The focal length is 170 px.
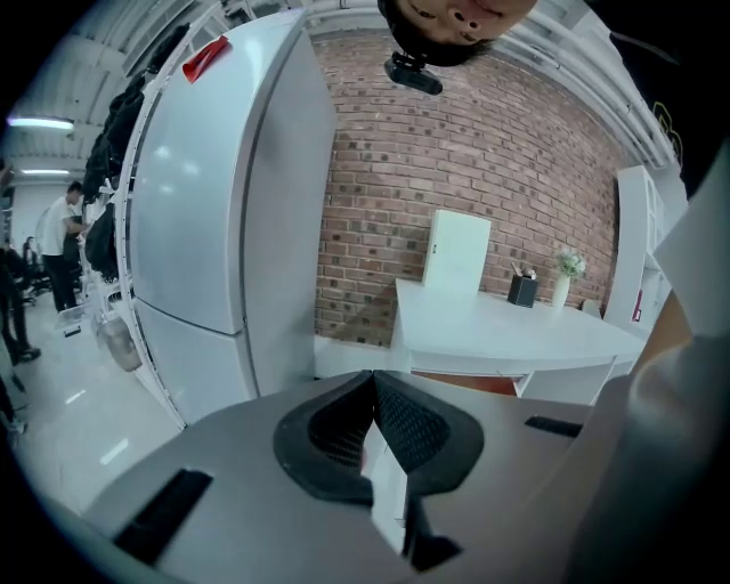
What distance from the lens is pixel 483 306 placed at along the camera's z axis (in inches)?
21.42

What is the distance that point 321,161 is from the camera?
58.4cm

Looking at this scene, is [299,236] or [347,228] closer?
[299,236]

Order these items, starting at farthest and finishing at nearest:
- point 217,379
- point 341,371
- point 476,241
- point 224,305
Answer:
point 341,371, point 476,241, point 217,379, point 224,305

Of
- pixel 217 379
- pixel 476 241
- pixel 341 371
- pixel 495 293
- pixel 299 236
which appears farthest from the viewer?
pixel 341 371

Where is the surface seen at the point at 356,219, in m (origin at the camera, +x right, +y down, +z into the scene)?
(-0.045, -0.329, 0.786)

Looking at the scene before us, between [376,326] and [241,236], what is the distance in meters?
0.75

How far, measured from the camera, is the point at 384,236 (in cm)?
79.2

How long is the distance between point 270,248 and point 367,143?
0.72m

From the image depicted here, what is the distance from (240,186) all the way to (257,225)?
96mm

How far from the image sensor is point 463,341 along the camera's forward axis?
31.8 cm

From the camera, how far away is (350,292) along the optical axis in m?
0.87

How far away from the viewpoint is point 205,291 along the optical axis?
10.62 inches

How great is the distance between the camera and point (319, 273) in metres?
0.86

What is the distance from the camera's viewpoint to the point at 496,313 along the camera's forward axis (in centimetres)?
49.0

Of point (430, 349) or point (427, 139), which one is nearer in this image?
point (430, 349)

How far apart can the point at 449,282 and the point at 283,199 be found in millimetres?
671

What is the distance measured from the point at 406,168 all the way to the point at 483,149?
43.0 cm

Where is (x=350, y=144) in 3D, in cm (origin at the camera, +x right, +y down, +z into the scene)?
(-7.5, -71.0, 70.0)

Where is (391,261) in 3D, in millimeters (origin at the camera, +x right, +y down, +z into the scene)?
(124, -129, 816)

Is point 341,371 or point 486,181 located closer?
point 486,181

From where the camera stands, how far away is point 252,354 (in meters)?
0.36

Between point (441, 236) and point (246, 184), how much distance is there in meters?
0.65
